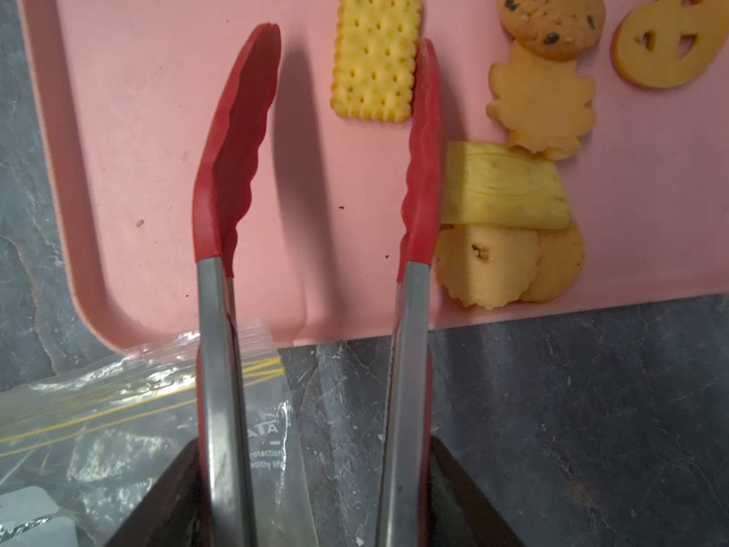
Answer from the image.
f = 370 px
To get the square dimpled cracker at (380,15) over to the pink tray at (140,17), would it have to go right or left in the image?
left
Is advancing the gripper 0.06 meters enough to take its fingertips past the square dimpled cracker at (380,15)? (Y/N)
N
